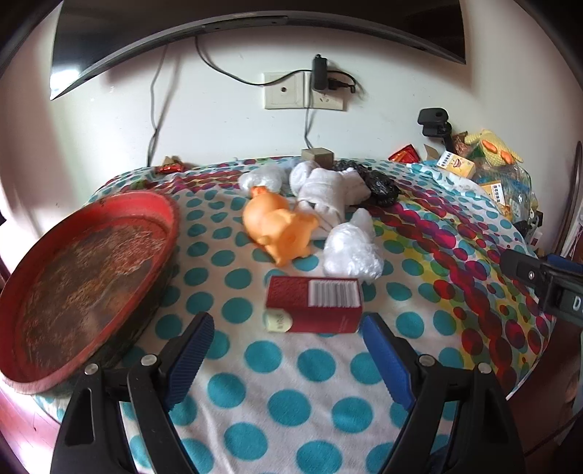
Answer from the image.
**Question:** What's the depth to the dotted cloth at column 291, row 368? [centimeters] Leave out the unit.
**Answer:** 13.1

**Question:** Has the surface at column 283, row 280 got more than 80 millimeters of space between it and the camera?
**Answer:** yes

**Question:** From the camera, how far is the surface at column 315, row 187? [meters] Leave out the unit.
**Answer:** 0.221

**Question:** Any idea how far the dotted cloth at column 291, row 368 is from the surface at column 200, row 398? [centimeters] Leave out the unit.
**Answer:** 6.3

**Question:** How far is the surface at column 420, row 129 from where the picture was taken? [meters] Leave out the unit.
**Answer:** 0.445

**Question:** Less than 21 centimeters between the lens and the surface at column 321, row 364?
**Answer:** yes

